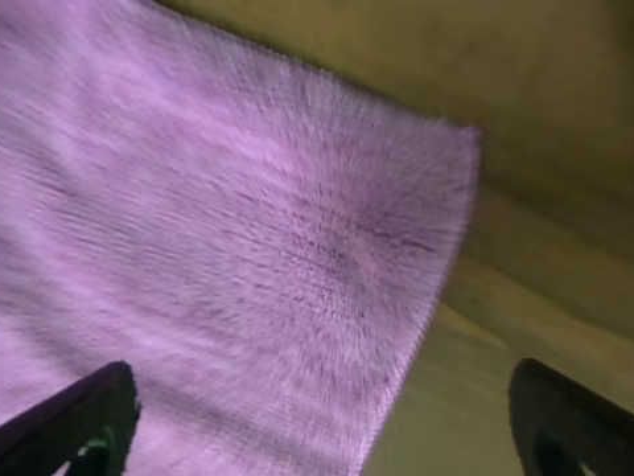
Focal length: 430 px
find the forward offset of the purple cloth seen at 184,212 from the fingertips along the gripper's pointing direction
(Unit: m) Still 0.076 metres.
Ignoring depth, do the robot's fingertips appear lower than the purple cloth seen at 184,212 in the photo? Yes.
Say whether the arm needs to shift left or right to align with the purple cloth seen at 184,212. Looks like left.
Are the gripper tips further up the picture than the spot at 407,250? No.
